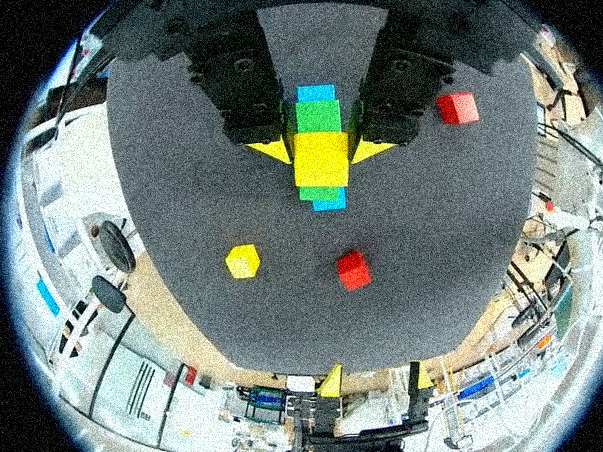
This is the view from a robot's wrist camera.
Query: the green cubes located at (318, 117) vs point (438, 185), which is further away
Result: Probably point (438, 185).
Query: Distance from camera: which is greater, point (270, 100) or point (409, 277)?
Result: Point (409, 277).
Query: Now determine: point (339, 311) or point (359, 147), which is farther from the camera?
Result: point (339, 311)
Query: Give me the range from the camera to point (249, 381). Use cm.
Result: The camera is 267.2 centimetres from point (249, 381).
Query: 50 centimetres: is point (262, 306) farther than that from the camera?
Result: No.
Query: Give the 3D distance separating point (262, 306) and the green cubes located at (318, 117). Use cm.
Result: Close to 28.9 centimetres.
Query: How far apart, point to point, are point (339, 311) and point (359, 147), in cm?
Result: Around 27.1 centimetres, point to point.
